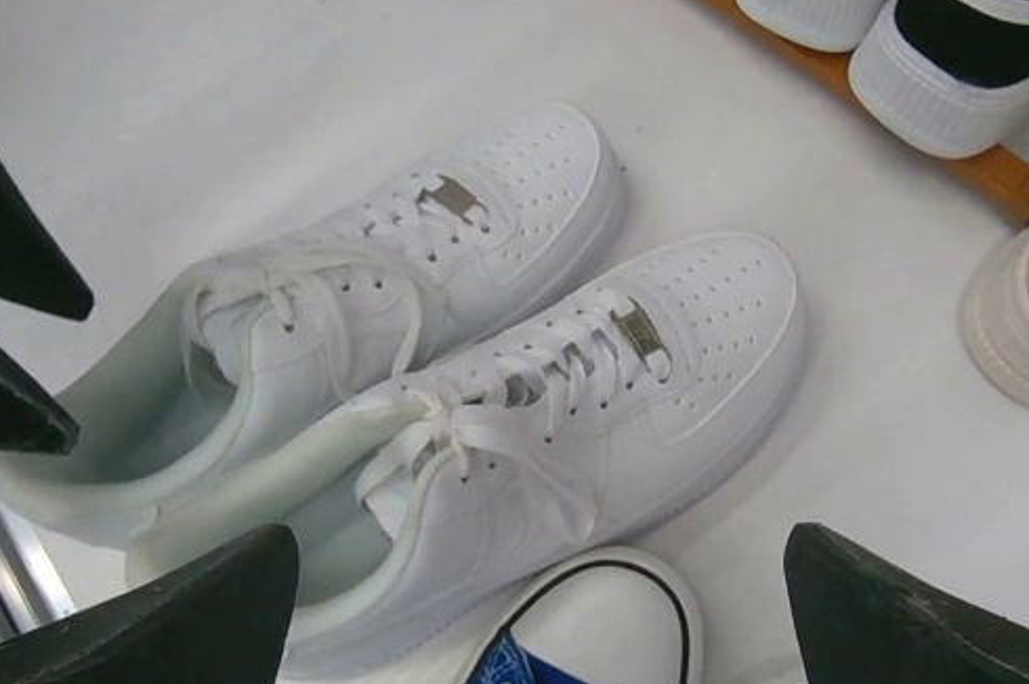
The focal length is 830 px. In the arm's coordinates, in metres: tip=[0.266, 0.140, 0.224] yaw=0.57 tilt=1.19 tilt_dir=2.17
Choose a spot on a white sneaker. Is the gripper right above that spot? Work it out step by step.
White sneaker: pixel (576, 429)
Where the gripper would land: (572, 627)
Error right in the image: about 0.003 m
Error up in the image: about 0.067 m
Image right, in the arm's axes = (cos(yaw), sin(yaw)) = (cos(0.57), sin(0.57)) = (0.842, 0.540)
Image up, in the arm's axes = (-sin(yaw), cos(yaw)) = (-0.540, 0.842)
Move = error right * image right + error up * image up = 0.003 * (0.842, 0.540) + 0.067 * (-0.540, 0.842) = (-0.034, 0.058) m
New position = tip + move = (0.266, 0.140) + (-0.034, 0.058) = (0.232, 0.198) m
Distance to move = sqrt((-0.034)^2 + 0.058^2) = 0.067 m
Lined up (within 0.02 m)? 0.067 >= 0.02, so no
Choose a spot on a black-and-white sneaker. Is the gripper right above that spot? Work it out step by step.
Black-and-white sneaker: pixel (1002, 7)
Where the gripper would land: (572, 627)
Error right in the image: about 0.165 m
Error up in the image: about 0.220 m
Image right, in the arm's axes = (cos(yaw), sin(yaw)) = (cos(0.57), sin(0.57)) = (0.842, 0.540)
Image up, in the arm's axes = (-sin(yaw), cos(yaw)) = (-0.540, 0.842)
Move = error right * image right + error up * image up = 0.165 * (0.842, 0.540) + 0.220 * (-0.540, 0.842) = (0.020, 0.274) m
New position = tip + move = (0.266, 0.140) + (0.020, 0.274) = (0.286, 0.414) m
Distance to move = sqrt(0.020^2 + 0.274^2) = 0.275 m
Lined up (within 0.02 m)? 0.275 >= 0.02, so no
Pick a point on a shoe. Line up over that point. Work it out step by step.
Shoe: pixel (274, 332)
Where the gripper would land: (572, 627)
Error right in the image: about -0.101 m
Error up in the image: about 0.094 m
Image right, in the arm's axes = (cos(yaw), sin(yaw)) = (cos(0.57), sin(0.57)) = (0.842, 0.540)
Image up, in the arm's axes = (-sin(yaw), cos(yaw)) = (-0.540, 0.842)
Move = error right * image right + error up * image up = -0.101 * (0.842, 0.540) + 0.094 * (-0.540, 0.842) = (-0.136, 0.025) m
New position = tip + move = (0.266, 0.140) + (-0.136, 0.025) = (0.130, 0.165) m
Distance to move = sqrt((-0.136)^2 + 0.025^2) = 0.138 m
Lined up already (within 0.02 m)? 0.138 >= 0.02, so no
